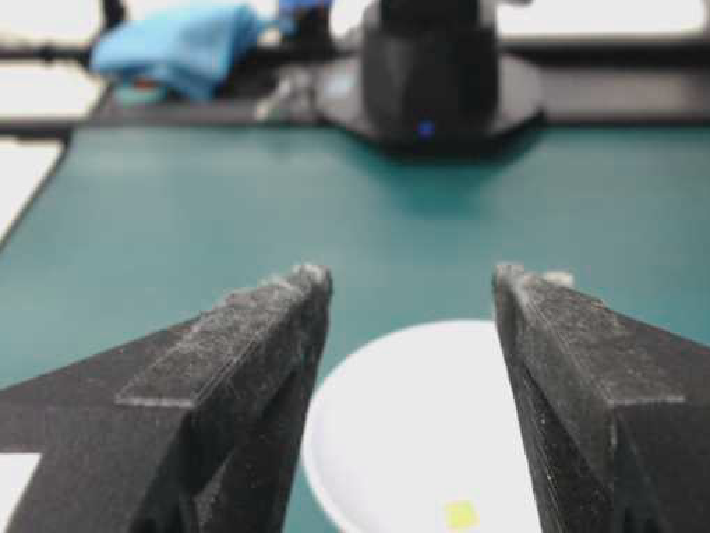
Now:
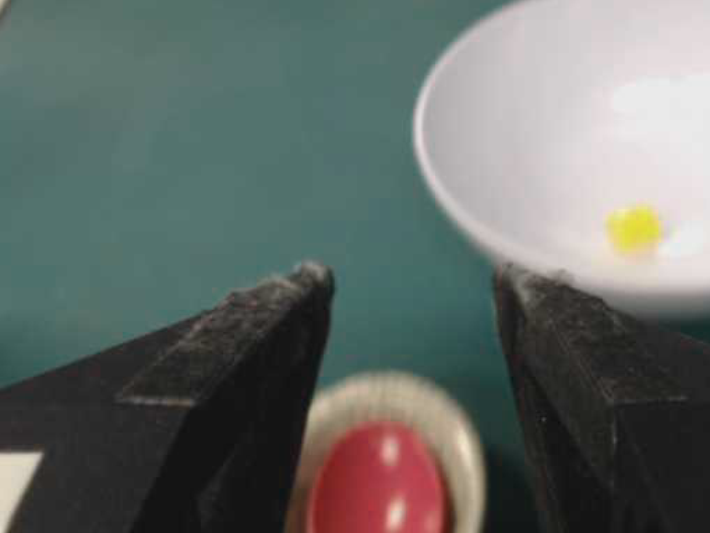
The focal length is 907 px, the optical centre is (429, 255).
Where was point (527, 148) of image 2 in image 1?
[388, 445]
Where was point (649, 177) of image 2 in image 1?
[477, 473]
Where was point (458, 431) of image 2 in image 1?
out of view
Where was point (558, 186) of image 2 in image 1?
[409, 476]
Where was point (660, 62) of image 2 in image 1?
[490, 386]
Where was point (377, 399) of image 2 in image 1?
out of view
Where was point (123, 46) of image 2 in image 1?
[80, 317]
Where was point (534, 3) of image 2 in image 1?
[401, 339]
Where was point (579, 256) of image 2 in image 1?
out of view
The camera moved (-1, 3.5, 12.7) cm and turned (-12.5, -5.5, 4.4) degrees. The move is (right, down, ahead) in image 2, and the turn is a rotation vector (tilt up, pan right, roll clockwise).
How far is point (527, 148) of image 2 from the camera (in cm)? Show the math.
Same point in image 1: (388, 445)
Lens distortion: small
Corrected for the turn = (388, 445) rotated by (12.5, 5.5, -4.4) degrees = (482, 244)
Parallax in y = 244 - 148 = 96 px
Pixels from centre = 244 - 255 = -11 px
Depth = (focal length * move down - pixels from centre * move ahead) / parallax = (907 * 3.5 - (-11) * 12.7) / 96 = (3174.5 - (-139.7)) / 96 = 3314.2 / 96 = 34.5 cm
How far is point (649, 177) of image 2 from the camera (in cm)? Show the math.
Same point in image 1: (477, 473)
Lens distortion: small
Corrected for the turn = (477, 473) rotated by (12.5, 5.5, -4.4) degrees = (572, 265)
Parallax in y = 265 - 177 = 88 px
Pixels from centre = 265 - 255 = 10 px
Depth = (focal length * move down - pixels from centre * move ahead) / parallax = (907 * 3.5 - 10 * 12.7) / 88 = (3174.5 - 127) / 88 = 3047.5 / 88 = 34.6 cm
